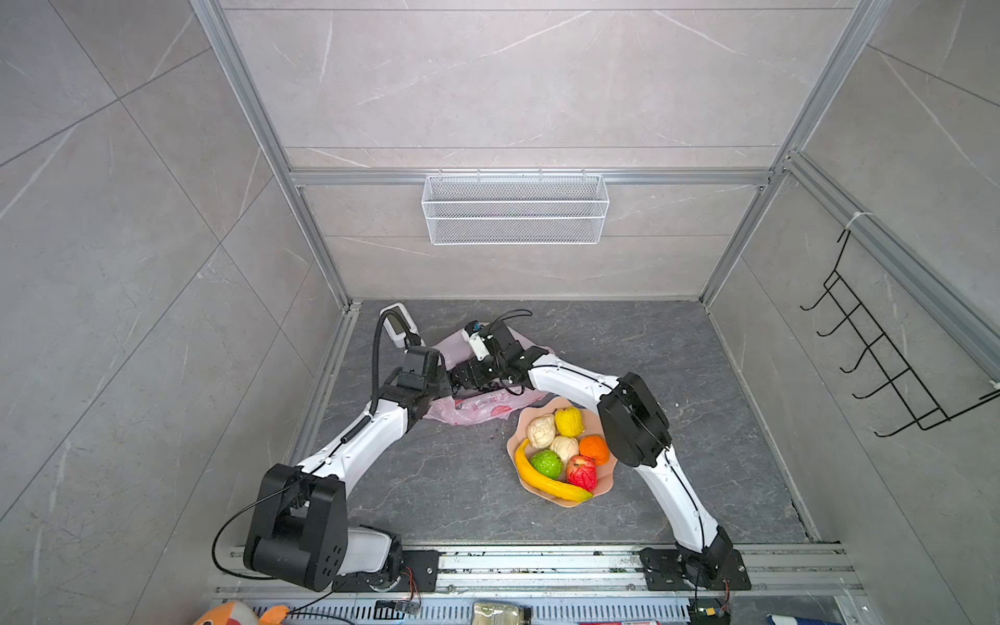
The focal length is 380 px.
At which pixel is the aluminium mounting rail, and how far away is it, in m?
(596, 586), 0.742 m
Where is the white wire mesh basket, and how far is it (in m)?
(453, 214), 0.901 m
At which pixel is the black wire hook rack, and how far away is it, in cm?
(927, 413), 59.3 cm
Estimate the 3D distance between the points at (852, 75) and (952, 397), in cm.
63.4
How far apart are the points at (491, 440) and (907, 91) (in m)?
1.029
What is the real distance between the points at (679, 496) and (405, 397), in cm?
48.0
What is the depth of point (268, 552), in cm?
42.5
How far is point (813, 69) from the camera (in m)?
0.780
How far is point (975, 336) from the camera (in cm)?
53.2
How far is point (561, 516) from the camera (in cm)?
82.0
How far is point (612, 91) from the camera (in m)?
0.806
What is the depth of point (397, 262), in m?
1.156
